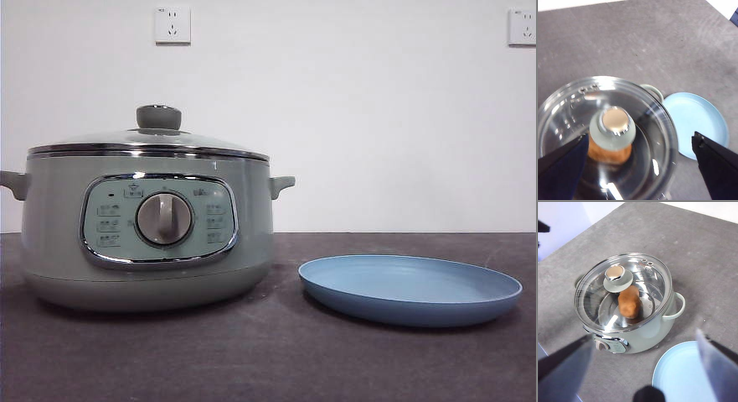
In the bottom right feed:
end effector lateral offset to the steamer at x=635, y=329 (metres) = 0.022 to the left
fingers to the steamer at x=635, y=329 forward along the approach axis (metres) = 0.228
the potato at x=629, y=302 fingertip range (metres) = 0.334
